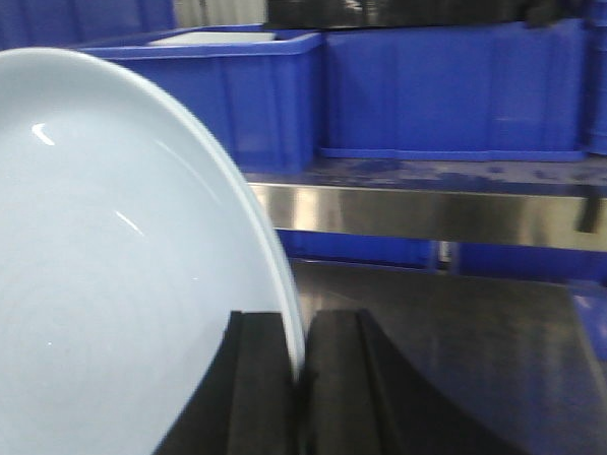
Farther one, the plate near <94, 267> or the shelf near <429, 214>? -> the shelf
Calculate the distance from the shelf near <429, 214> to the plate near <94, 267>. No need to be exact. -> approx. 45 centimeters
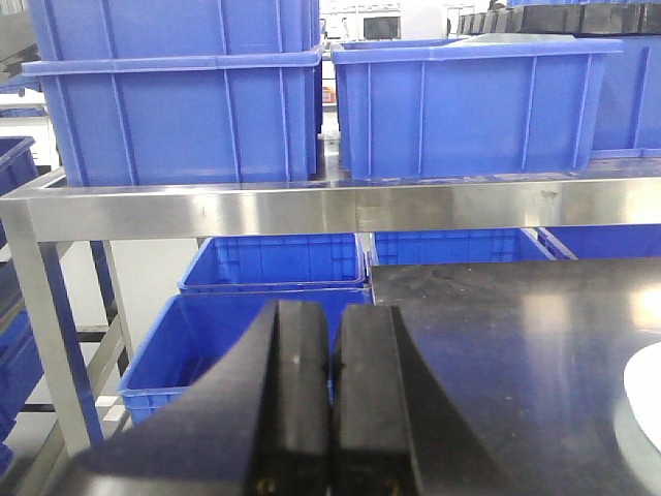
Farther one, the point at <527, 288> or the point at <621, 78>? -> the point at <621, 78>
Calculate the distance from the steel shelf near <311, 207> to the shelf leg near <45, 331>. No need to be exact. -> approx. 40 centimeters
